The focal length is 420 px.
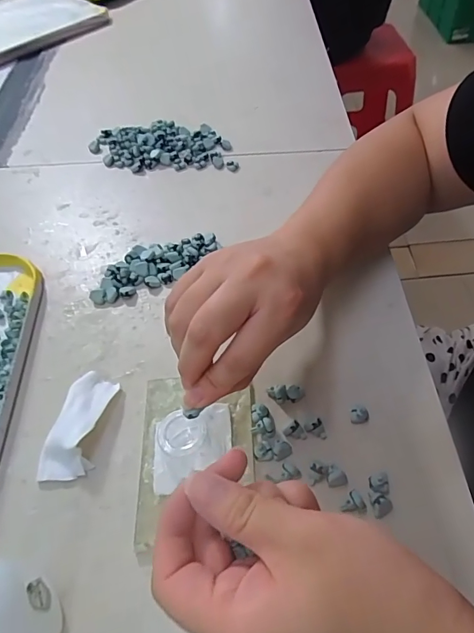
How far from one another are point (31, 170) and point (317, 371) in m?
0.376

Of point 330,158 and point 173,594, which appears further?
point 330,158

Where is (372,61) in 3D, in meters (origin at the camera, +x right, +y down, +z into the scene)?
(0.410, -0.765, 1.236)

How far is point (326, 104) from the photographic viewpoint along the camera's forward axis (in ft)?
1.750

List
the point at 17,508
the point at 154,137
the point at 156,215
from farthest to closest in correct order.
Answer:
the point at 154,137 > the point at 156,215 > the point at 17,508

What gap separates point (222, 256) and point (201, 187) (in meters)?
0.231

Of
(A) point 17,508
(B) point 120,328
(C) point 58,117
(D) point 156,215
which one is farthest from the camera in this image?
(C) point 58,117

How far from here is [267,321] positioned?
21.8cm

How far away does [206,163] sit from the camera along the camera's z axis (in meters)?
0.463

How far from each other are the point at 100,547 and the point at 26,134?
465 millimetres

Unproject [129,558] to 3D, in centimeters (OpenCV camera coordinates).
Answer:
(-5.8, 13.5, 24.5)

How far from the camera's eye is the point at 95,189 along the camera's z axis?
0.450 metres

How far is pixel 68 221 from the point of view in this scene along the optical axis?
1.399 feet

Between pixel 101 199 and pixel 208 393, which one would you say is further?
pixel 101 199

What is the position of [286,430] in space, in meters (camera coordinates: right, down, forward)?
(0.033, 0.074, 0.274)

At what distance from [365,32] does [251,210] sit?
1312mm

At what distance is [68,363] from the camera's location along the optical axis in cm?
32.9

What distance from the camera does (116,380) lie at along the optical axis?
31.5 centimetres

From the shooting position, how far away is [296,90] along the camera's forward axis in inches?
21.79

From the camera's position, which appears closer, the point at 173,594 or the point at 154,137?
the point at 173,594

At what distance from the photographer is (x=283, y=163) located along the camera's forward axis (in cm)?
45.7

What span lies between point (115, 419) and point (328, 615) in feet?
0.635

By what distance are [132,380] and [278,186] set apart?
24.7 cm
